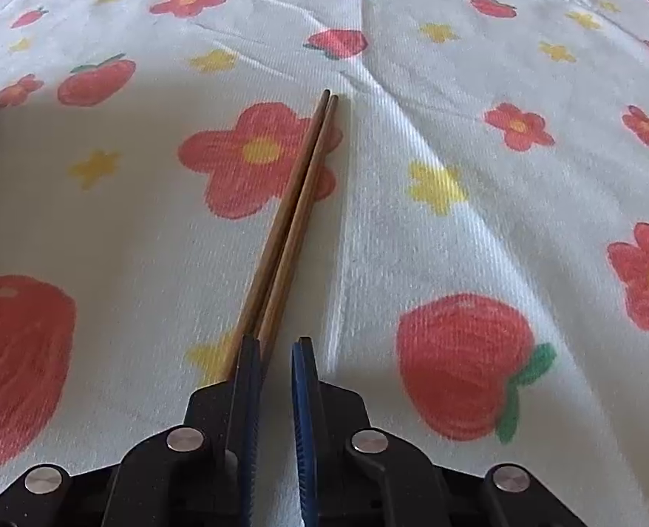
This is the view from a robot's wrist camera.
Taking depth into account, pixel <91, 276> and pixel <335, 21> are 0.21 metres apart.
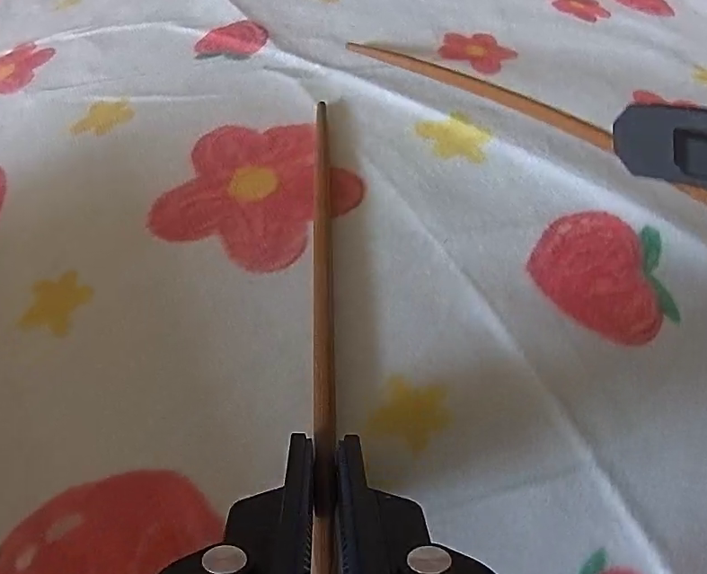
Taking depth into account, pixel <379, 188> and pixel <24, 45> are 0.23 metres apart.
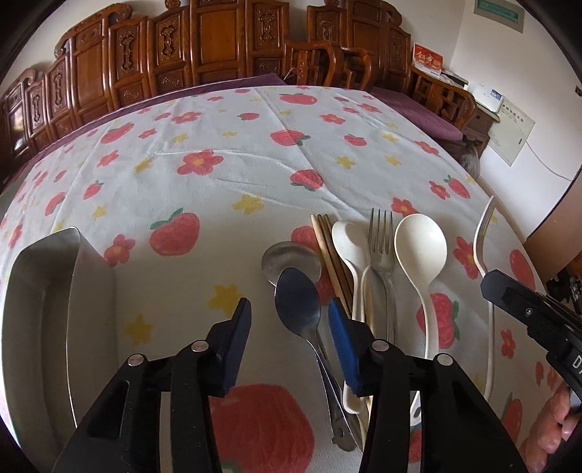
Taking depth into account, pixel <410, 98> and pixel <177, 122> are 1.29 metres apart.
